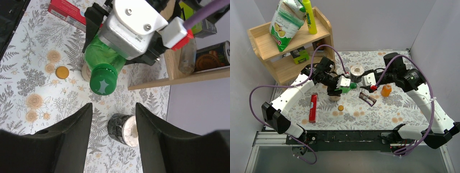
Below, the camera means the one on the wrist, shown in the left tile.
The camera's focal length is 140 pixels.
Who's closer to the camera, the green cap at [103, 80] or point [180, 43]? point [180, 43]
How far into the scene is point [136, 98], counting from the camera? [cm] 61.9 centimetres
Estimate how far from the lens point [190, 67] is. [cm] 41.9 centimetres
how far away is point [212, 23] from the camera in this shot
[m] 0.170 metres
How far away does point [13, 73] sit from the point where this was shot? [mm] 375 millimetres
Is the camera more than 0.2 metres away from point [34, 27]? yes
